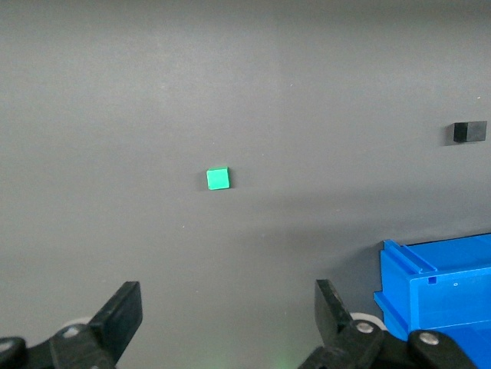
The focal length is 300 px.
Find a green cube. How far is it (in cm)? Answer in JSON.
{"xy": [217, 176], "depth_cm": 55.5}
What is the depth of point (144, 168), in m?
0.57
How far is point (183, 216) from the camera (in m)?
0.59
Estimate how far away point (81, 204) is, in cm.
58.2
